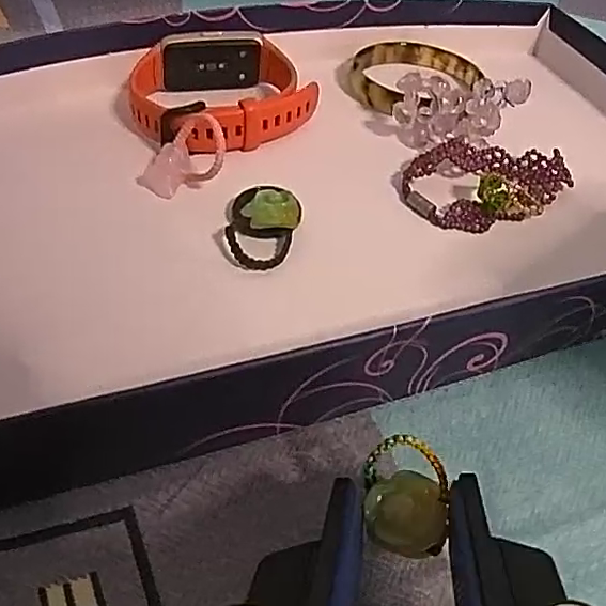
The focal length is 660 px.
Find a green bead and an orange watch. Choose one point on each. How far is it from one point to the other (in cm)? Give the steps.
Green bead: at (403, 507), depth ≈ 12.1 cm
Orange watch: at (207, 58), depth ≈ 24.1 cm
Offset in the image plane ≈ 16.3 cm
Depth offset = 24.1 - 12.1 = 12.0 cm
Straight-line distance = sqrt(offset in the image plane^2 + depth offset^2) = sqrt(16.3^2 + 12.0^2) = 20.2 cm
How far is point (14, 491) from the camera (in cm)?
12.4
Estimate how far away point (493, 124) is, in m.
0.25
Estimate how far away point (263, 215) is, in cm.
18.7
